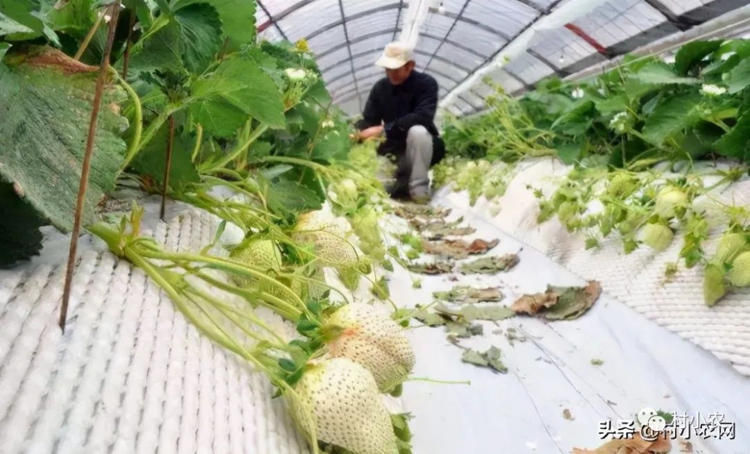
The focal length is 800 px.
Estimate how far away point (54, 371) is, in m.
0.38
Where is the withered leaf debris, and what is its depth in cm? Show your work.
Pixel: (560, 302)
Edge pixels: (511, 308), (601, 293)
Size in the image = √((601 − 511)² + (308 − 293)²) = 91 px
Real size ≈ 9.5 cm
Depth = focal length × real size / size in the image = 800 × 9.5 / 91 = 83.5 cm
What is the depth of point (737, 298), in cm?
65.4
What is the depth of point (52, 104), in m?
0.40
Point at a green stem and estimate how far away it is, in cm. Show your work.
Pixel: (226, 267)
Edge pixels: (144, 251), (312, 314)
Size in the image = √((312 − 144)² + (314 − 251)²) = 179 px
Real size ≈ 10.2 cm
Depth = focal length × real size / size in the image = 800 × 10.2 / 179 = 45.6 cm
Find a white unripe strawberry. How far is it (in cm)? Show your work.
Pixel: (372, 343)
Edge pixels: (336, 311), (407, 375)
Size in the image = √((407 − 336)² + (375 − 311)²) = 96 px
Real size ≈ 5.4 cm
Depth = focal length × real size / size in the image = 800 × 5.4 / 96 = 45.0 cm
